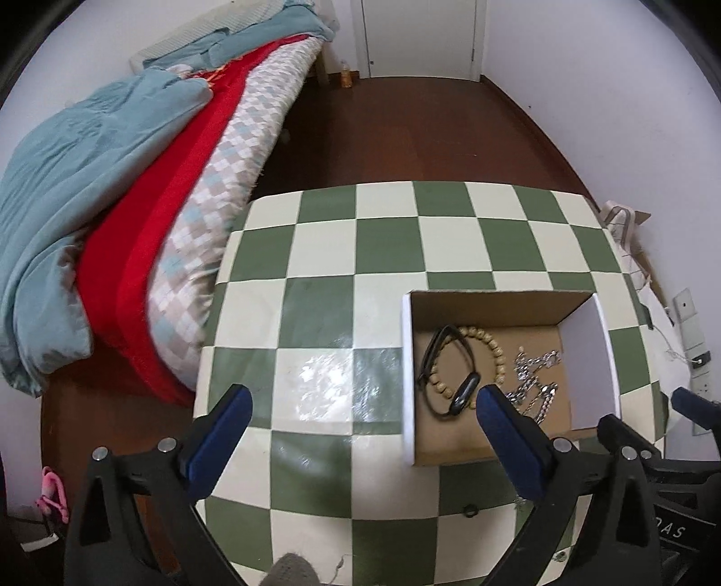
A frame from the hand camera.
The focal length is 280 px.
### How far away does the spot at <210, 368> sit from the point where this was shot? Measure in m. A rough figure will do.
About 0.26 metres.

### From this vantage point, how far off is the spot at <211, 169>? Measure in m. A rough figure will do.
About 0.40 metres.

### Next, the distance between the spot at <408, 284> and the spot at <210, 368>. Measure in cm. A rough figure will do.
About 23 centimetres.

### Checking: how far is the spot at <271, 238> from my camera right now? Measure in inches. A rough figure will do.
About 13 inches.

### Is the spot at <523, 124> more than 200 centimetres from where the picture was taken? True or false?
False.

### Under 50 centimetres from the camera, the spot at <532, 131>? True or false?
False.

